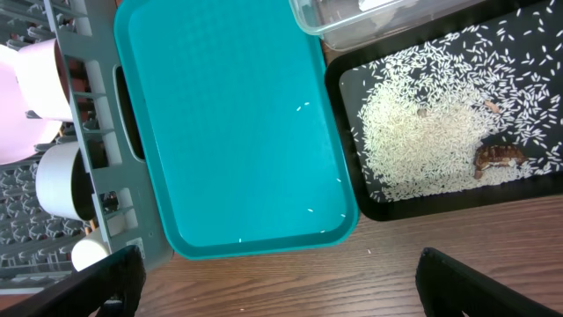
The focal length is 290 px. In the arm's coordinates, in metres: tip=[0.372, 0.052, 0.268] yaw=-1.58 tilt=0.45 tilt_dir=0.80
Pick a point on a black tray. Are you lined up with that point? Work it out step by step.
Black tray: pixel (538, 186)
Going straight down, the gripper lands at: (351, 161)
Gap right in the image ≈ 0.181 m
Gap up in the image ≈ -0.015 m
Image right, in the arm's axes = (cos(yaw), sin(yaw)) = (cos(-1.58), sin(-1.58)) = (-0.009, -1.000)
Image up, in the arm's axes = (-sin(yaw), cos(yaw)) = (1.000, -0.009)
Move = gap right · image right + gap up · image up = 0.181 · (-0.009, -1.000) + (-0.015) · (1.000, -0.009) = (-0.017, -0.181) m
Goal = tip + move = (0.372, 0.052) + (-0.017, -0.181) = (0.355, -0.129) m
Distance to move = √((-0.017)² + (-0.181)²) = 0.182 m
Lined up (within 0.02 m)? 0.182 ≥ 0.02, so no
